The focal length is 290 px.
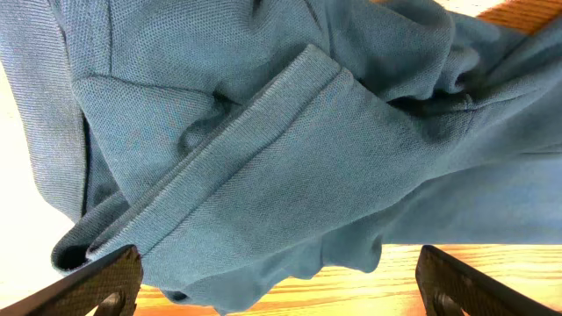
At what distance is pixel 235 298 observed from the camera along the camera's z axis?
239 mm

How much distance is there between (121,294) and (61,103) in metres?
0.125

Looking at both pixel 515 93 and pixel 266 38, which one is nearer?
pixel 266 38

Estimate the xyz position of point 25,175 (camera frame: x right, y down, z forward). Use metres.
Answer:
(-0.165, 0.011, 0.182)

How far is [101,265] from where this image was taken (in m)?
0.076

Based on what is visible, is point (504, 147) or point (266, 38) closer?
point (266, 38)

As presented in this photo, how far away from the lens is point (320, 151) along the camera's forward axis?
166 millimetres

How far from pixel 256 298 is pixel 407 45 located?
0.235 metres

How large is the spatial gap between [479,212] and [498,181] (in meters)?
0.036

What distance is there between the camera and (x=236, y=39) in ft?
0.452

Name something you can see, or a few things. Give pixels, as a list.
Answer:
- shirt [263,132]

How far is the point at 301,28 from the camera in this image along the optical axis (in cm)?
15.1

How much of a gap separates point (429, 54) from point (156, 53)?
0.497 ft

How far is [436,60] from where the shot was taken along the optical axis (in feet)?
0.557

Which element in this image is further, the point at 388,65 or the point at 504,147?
the point at 504,147

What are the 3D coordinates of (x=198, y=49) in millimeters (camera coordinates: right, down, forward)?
(-39, -52, 135)

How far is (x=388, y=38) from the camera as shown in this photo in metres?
0.169

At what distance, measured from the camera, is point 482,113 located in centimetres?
19.1
